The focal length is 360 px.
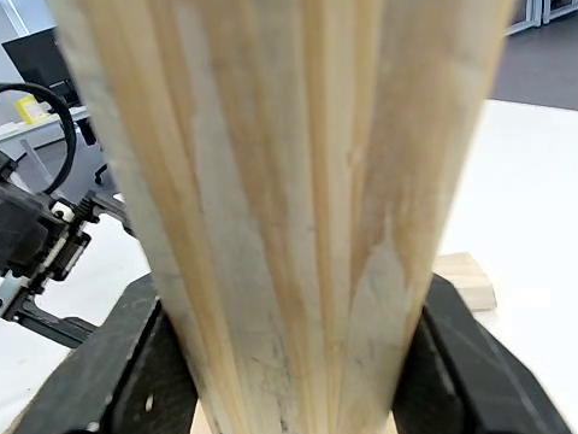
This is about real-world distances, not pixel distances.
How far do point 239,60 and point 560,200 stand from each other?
319 mm

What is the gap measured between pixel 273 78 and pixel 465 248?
0.26 meters

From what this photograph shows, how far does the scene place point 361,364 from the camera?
62 millimetres

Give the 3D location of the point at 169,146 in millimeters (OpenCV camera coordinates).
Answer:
(-16, -9, 49)

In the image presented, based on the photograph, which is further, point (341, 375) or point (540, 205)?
point (540, 205)

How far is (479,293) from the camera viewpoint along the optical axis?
202 millimetres

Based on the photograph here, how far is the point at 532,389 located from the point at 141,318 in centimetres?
6.4

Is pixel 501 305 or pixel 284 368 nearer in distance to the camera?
pixel 284 368

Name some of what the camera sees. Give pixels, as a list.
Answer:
- leg (275, 172)

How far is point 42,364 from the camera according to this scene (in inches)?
11.98

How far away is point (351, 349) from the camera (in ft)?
0.20

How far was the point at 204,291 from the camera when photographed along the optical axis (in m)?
0.06

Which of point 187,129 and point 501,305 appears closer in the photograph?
point 187,129

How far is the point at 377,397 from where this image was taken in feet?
0.23

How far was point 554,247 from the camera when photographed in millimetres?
241

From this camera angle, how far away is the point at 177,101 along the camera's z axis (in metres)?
0.05

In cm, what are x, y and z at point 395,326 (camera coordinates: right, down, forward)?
(1.8, 1.8, 5.9)

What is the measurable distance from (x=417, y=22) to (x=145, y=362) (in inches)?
2.36
